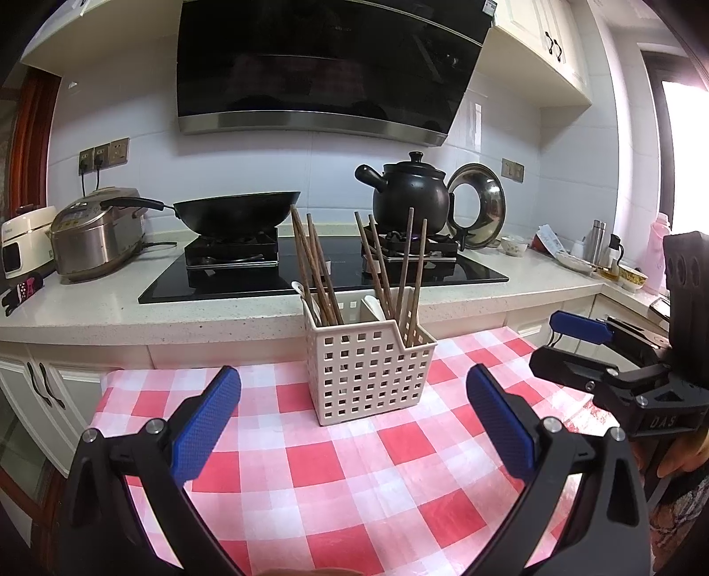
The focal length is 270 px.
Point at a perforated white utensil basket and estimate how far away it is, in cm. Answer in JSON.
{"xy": [363, 372], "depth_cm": 29.4}
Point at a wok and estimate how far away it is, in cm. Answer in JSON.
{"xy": [222, 216], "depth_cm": 48.5}
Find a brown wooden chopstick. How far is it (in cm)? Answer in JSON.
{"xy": [338, 314], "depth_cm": 30.7}
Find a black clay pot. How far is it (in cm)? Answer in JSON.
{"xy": [414, 184], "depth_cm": 62.6}
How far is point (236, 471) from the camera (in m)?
0.233
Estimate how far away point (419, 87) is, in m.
0.672
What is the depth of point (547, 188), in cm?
112.2
